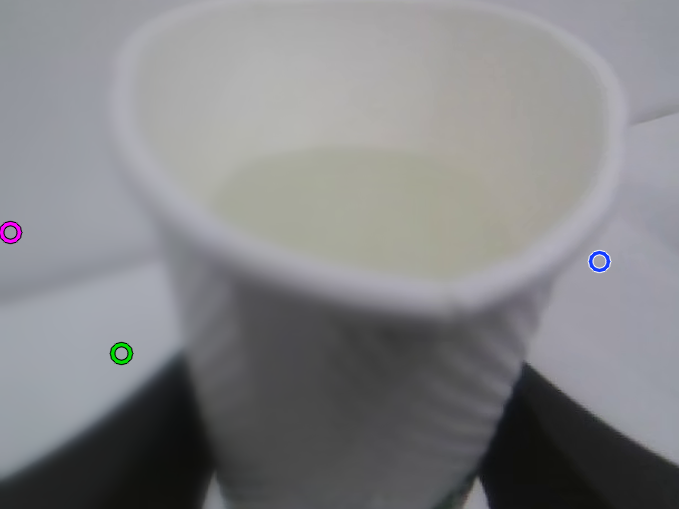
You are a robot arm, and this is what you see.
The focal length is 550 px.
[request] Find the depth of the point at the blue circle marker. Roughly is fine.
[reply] 40 cm
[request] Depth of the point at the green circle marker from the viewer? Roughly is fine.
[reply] 34 cm
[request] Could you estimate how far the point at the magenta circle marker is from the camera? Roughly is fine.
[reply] 37 cm
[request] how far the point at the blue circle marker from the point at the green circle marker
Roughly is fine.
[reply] 33 cm
